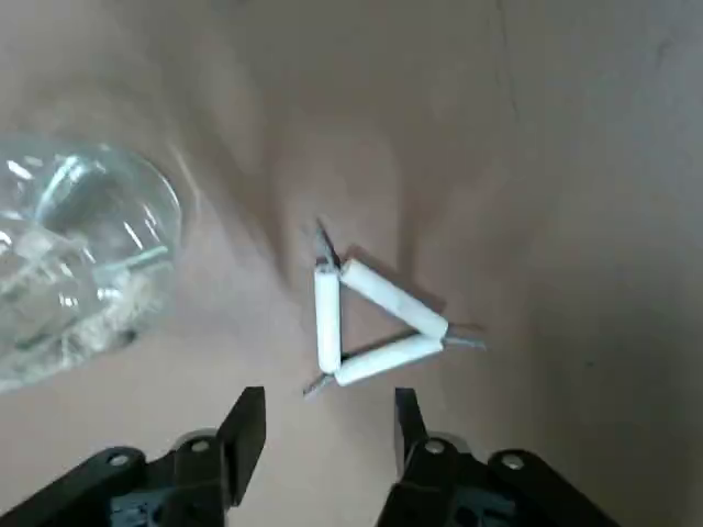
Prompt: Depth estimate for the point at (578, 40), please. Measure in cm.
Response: 15.0cm from the camera.

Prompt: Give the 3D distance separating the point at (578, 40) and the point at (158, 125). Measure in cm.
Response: ~15.6cm

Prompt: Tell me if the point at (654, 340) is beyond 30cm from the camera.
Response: No.

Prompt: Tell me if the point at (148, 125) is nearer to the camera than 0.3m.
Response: Yes.

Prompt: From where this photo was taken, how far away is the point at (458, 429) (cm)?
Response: Roughly 24.9cm.

